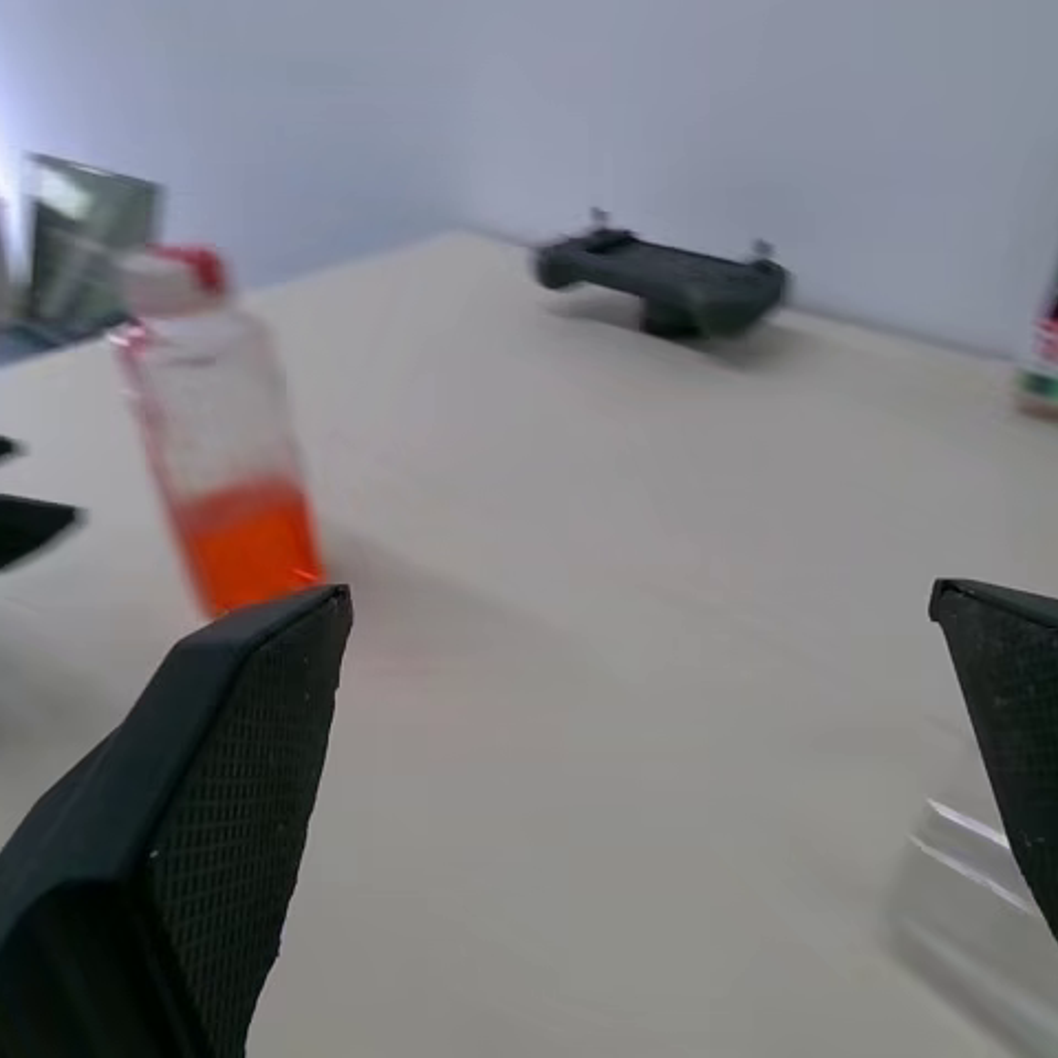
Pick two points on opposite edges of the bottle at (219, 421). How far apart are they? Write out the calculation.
Physical size ~ 5.9 cm
Opposite edges: (145, 443), (287, 401)
Size in pixels = sqrt((287 - 145)**2 + (443 - 401)**2) = 148 px
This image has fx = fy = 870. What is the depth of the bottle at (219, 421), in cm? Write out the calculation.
Depth = focal length * physical size / size in pixels = 870 * 5.9 / 148 = 34.7 cm
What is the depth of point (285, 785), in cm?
8.0
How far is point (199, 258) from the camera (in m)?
0.331
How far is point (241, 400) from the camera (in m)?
0.353
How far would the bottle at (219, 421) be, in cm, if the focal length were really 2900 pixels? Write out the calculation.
Depth = focal length * physical size / size in pixels = 2900 * 5.9 / 148 = 115.6 cm
